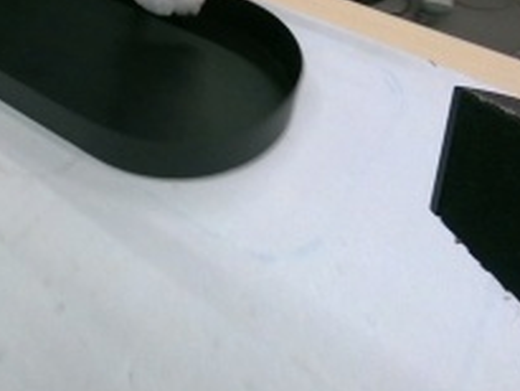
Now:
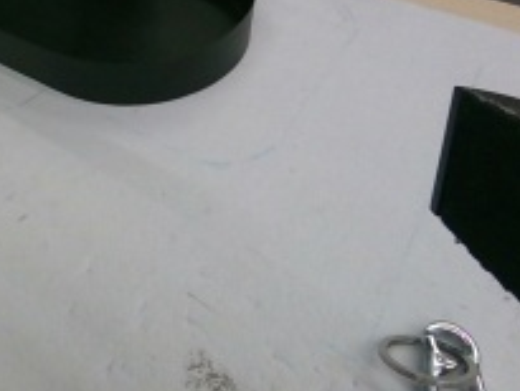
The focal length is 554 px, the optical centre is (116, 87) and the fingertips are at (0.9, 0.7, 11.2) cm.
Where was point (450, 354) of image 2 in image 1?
out of view
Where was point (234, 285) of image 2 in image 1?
out of view
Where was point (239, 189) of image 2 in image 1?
[285, 288]
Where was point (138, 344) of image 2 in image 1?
out of view
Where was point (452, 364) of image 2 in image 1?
out of view
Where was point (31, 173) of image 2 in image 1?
[69, 256]
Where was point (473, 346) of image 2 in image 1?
out of view
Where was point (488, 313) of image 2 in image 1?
out of view
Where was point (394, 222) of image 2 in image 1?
[449, 339]
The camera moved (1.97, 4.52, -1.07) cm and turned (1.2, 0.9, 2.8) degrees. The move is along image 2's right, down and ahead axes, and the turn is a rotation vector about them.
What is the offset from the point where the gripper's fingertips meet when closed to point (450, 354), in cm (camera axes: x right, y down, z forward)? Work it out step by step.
Match in image 1: out of view, so can't triangulate
Depth by eye ~ 19.3 cm
Right of the camera ~ 11.8 cm
Down from the camera ~ 9.4 cm
Offset = (right, down, depth) - fingertips = (11.8, 9.4, 19.3) - (0.9, 0.7, 11.2) = (10.9, 8.7, 8.1) cm
Between the fingers? no
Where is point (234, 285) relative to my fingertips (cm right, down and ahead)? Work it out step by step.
Match in image 1: out of view, so can't triangulate
Depth by eye ~ 22.6 cm
Right of the camera = (x - centre x) * depth / focal length = (234 - 116) * 22.6 / 554 = 4.8 cm
Down from the camera = (y - centre y) * depth / focal length = (285 - 87) * 22.6 / 554 = 8.1 cm
Offset = (right, down, depth) - fingertips = (4.8, 8.1, 22.6) - (0.9, 0.7, 11.2) = (3.9, 7.4, 11.4) cm
Between the fingers? no
